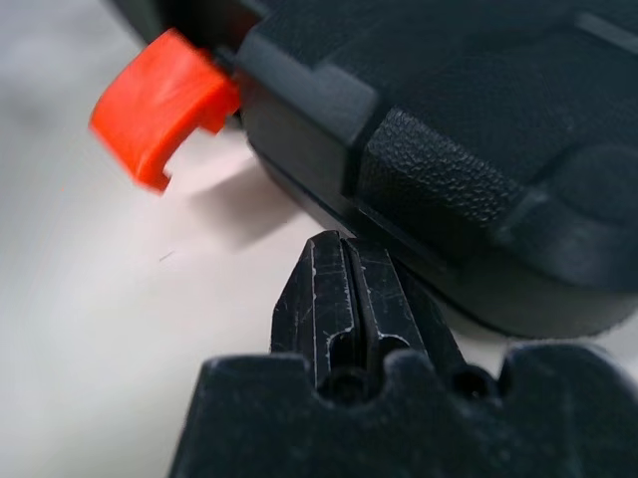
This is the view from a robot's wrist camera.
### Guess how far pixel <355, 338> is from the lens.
Somewhere near 6.3 cm.

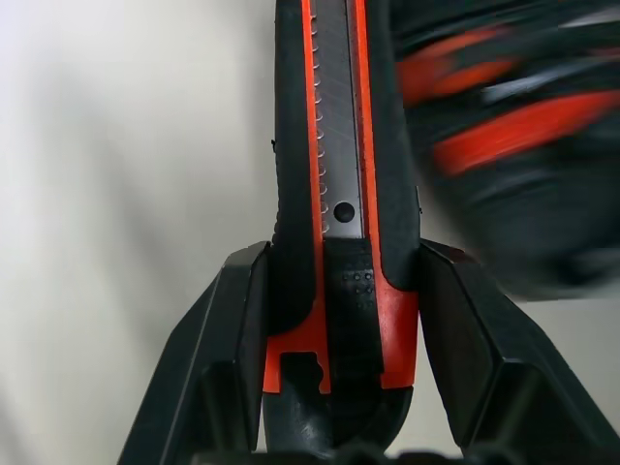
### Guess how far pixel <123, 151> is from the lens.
Somewhere near 15.5 cm.

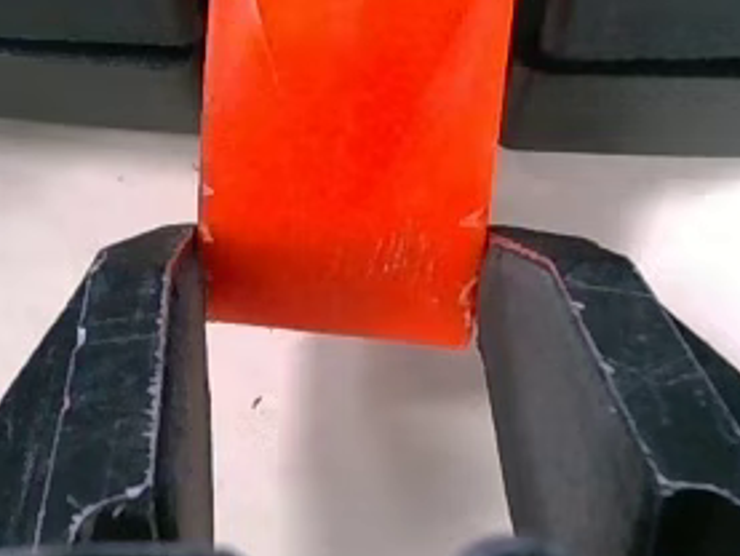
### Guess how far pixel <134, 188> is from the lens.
Somewhere near 14.0 cm.

